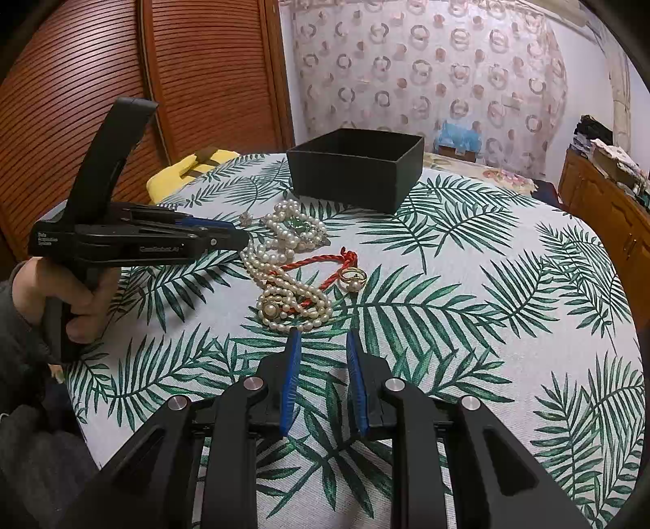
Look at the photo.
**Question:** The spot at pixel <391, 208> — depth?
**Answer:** ~9.2 inches

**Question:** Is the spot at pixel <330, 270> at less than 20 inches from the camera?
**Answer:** yes

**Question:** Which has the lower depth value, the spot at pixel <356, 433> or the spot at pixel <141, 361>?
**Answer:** the spot at pixel <356, 433>

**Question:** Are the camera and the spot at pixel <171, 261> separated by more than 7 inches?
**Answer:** no

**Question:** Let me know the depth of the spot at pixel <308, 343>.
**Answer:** ~5.8 inches

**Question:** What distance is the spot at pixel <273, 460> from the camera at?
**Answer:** ~3.9 inches

